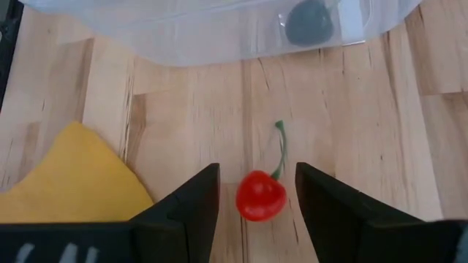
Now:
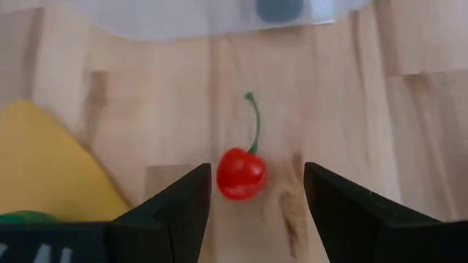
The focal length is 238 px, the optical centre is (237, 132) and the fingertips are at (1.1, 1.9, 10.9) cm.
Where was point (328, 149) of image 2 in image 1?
[361, 170]
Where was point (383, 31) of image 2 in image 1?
[417, 49]
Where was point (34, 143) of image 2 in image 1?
[84, 161]
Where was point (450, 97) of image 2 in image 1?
out of view
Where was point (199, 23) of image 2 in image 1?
[230, 48]
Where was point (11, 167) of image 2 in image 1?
[65, 182]
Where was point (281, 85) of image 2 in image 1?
[312, 106]
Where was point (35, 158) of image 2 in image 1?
[85, 174]
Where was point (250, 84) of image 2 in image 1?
[281, 106]
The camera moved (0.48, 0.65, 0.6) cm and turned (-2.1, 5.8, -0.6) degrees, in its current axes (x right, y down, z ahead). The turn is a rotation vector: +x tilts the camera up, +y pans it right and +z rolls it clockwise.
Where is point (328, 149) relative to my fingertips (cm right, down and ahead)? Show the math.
In image 1: (361, 170)
Lens distortion: small
With the camera's turn undone = (361, 170) rotated by (2.1, -5.8, 0.6) degrees = (331, 161)
Disparity in y = 161 − 149 = 12 px
Pixels from centre = 161 − 132 = 29 px
Depth = (focal length × move down − pixels from centre × move ahead) ÷ disparity = (238 × 0.65 − 29 × 0.6) ÷ 12 = (154.7 − 17.4) ÷ 12 = 137.3 ÷ 12 = 11.4 cm
Right of the camera = (x − centre x) × depth ÷ focal length = (328 − 237) × 11.4 ÷ 238 = 4.4 cm
Down from the camera = (y − centre y) × depth ÷ focal length = (149 − 132) × 11.4 ÷ 238 = 0.8 cm
From the fingertips = (right, down, depth) − fingertips = (4.4, 0.8, 11.4) − (1.1, 1.9, 10.9) = (3.3, -1.1, 0.5) cm
Between the fingers? maybe
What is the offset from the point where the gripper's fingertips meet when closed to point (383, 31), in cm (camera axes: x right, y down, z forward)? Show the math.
In image 1: (417, 49)
Lens distortion: small
With the camera's turn undone = (417, 49) rotated by (2.1, -5.8, 0.6) degrees = (385, 47)
Disparity in y = 47 − 31 = 16 px
Pixels from centre = 47 − 132 = -85 px
Depth = (focal length × move down − pixels from centre × move ahead) ÷ disparity = (238 × 0.65 − (-85) × 0.6) ÷ 16 = (154.7 − (-51)) ÷ 16 = 205.7 ÷ 16 = 12.9 cm
Right of the camera ≈ 8.0 cm
Down from the camera ≈ -5.6 cm
From the fingertips = (right, down, depth) − fingertips = (8.0, -5.6, 12.9) − (1.1, 1.9, 10.9) = (6.9, -7.5, 2.0) cm
Between the fingers? no
